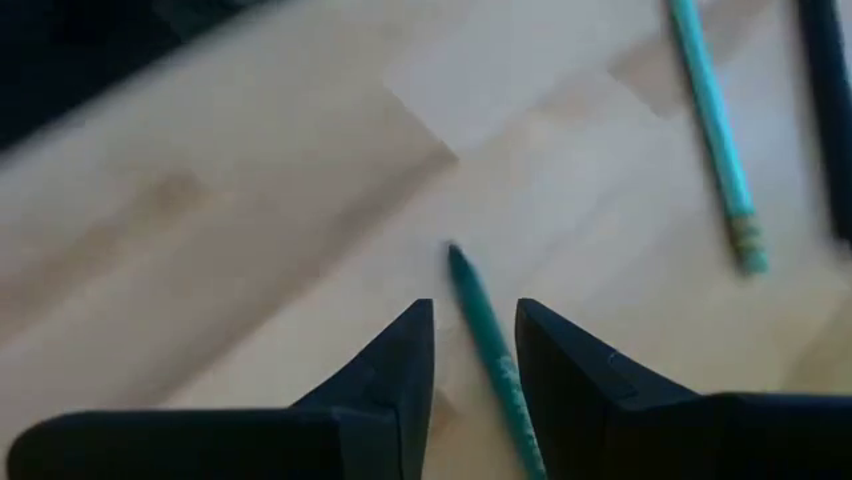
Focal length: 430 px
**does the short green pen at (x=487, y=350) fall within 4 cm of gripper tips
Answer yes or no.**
Yes

